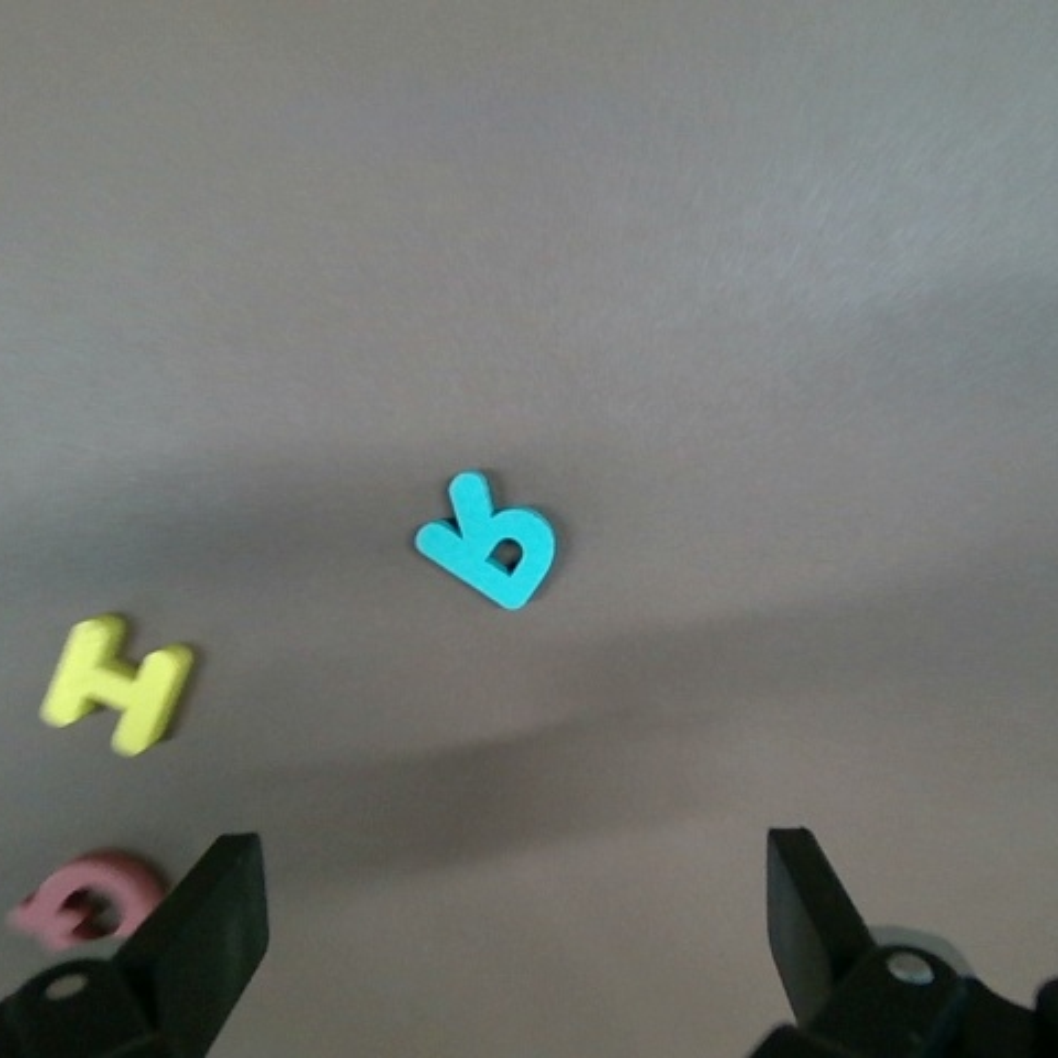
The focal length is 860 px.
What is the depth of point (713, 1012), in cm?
26.0
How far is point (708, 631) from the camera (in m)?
0.24
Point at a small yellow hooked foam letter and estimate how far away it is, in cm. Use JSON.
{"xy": [95, 677], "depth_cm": 23.1}
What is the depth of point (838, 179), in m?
0.22
